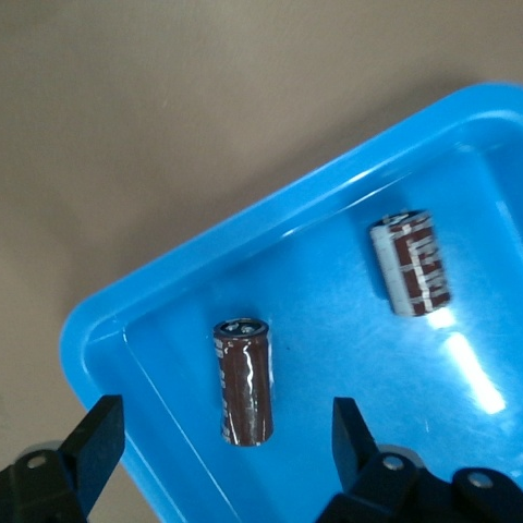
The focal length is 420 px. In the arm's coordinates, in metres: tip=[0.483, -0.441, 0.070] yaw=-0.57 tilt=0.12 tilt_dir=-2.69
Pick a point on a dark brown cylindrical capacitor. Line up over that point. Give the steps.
Dark brown cylindrical capacitor: pixel (242, 343)
Going straight down, the gripper lands at: (239, 371)
Gap right in the picture ~ 0.002 m
Gap up in the picture ~ 0.015 m
Picture right, in the arm's axes = (cos(yaw), sin(yaw)) = (cos(-0.57), sin(-0.57)) = (0.842, -0.540)
Picture up, in the arm's axes = (-sin(yaw), cos(yaw)) = (0.540, 0.842)
Move = gap right * picture right + gap up * picture up = 0.002 * (0.842, -0.540) + 0.015 * (0.540, 0.842) = (0.010, 0.012) m
New position = tip + move = (0.483, -0.441) + (0.010, 0.012) = (0.493, -0.429) m
Distance to move = sqrt(0.010**2 + 0.012**2) = 0.016 m
Already lined up (within 0.02 m)? 0.016 < 0.02, so yes
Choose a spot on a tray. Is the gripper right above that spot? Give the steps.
Tray: pixel (486, 381)
Going straight down, the gripper lands at: (239, 371)
Gap right in the picture ~ 0.135 m
Gap up in the picture ~ -0.018 m
Picture right, in the arm's axes = (cos(yaw), sin(yaw)) = (cos(-0.57), sin(-0.57)) = (0.842, -0.540)
Picture up, in the arm's axes = (-sin(yaw), cos(yaw)) = (0.540, 0.842)
Move = gap right * picture right + gap up * picture up = 0.135 * (0.842, -0.540) + (-0.018) * (0.540, 0.842) = (0.104, -0.088) m
New position = tip + move = (0.483, -0.441) + (0.104, -0.088) = (0.587, -0.529) m
Distance to move = sqrt(0.104**2 + (-0.088)**2) = 0.136 m
Lined up (within 0.02 m)? 0.136 >= 0.02, so no
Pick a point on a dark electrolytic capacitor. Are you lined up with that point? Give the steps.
Dark electrolytic capacitor: pixel (404, 240)
Going straight down, the gripper lands at: (239, 371)
Gap right in the picture ~ 0.078 m
Gap up in the picture ~ 0.065 m
Picture right, in the arm's axes = (cos(yaw), sin(yaw)) = (cos(-0.57), sin(-0.57)) = (0.842, -0.540)
Picture up, in the arm's axes = (-sin(yaw), cos(yaw)) = (0.540, 0.842)
Move = gap right * picture right + gap up * picture up = 0.078 * (0.842, -0.540) + 0.065 * (0.540, 0.842) = (0.101, 0.013) m
New position = tip + move = (0.483, -0.441) + (0.101, 0.013) = (0.584, -0.428) m
Distance to move = sqrt(0.101**2 + 0.013**2) = 0.102 m
Lined up (within 0.02 m)? 0.102 >= 0.02, so no
